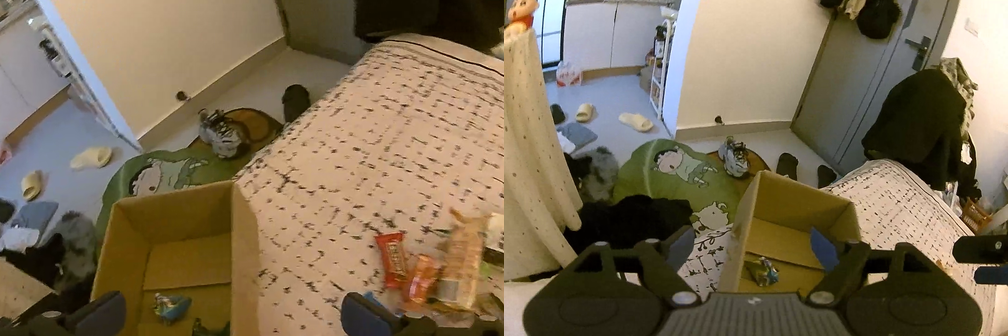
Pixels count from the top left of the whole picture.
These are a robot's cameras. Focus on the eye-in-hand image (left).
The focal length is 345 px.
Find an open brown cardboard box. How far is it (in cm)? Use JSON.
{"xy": [246, 229], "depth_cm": 35.4}
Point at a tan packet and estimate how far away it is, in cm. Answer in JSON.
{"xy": [461, 264], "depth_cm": 25.5}
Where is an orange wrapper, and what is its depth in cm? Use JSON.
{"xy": [422, 283], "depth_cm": 27.8}
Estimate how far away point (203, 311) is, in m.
0.382
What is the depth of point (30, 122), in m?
2.038
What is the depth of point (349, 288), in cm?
34.7
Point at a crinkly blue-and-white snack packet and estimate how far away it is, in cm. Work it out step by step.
Pixel: (171, 305)
Edges: (154, 307), (186, 311)
Size in pixels = sqrt((186 - 154)^2 + (311 - 307)^2) = 32 px
Real size: about 3.7 cm
Distance = focal length * real size / size in pixels = 345 * 3.7 / 32 = 39.9 cm
